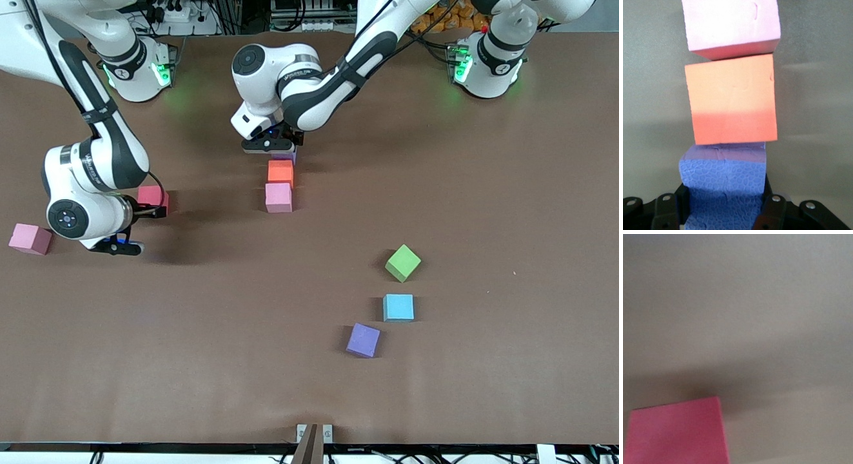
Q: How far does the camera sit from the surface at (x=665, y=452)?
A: 17 cm
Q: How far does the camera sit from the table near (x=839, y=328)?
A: 19 cm
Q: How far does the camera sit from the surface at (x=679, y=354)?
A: 18 cm
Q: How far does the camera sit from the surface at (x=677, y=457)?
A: 16 cm
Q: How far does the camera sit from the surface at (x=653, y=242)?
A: 15 cm
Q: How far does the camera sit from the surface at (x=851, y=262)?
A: 17 cm
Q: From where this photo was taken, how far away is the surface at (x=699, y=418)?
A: 19 cm
